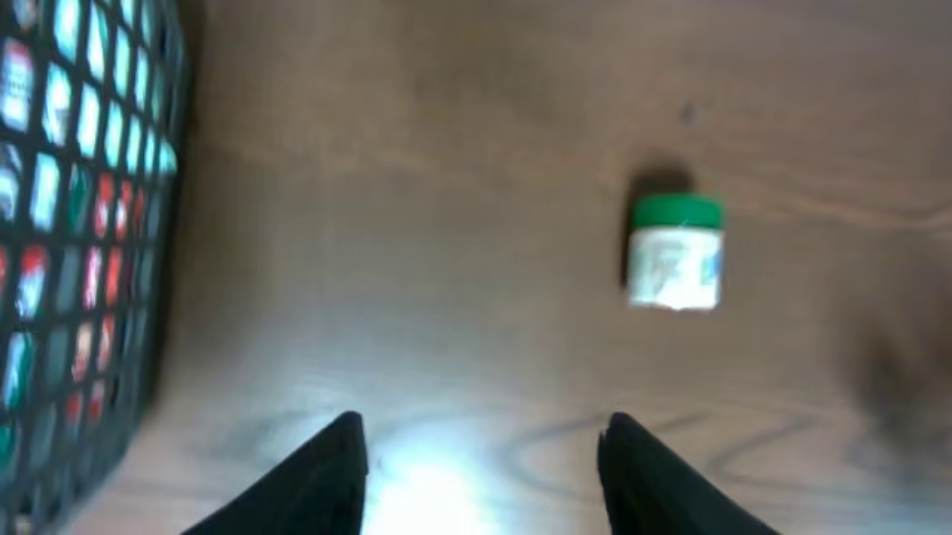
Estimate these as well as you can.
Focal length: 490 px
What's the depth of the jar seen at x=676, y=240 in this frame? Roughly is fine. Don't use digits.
thirty-five centimetres
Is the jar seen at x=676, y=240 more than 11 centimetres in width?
no
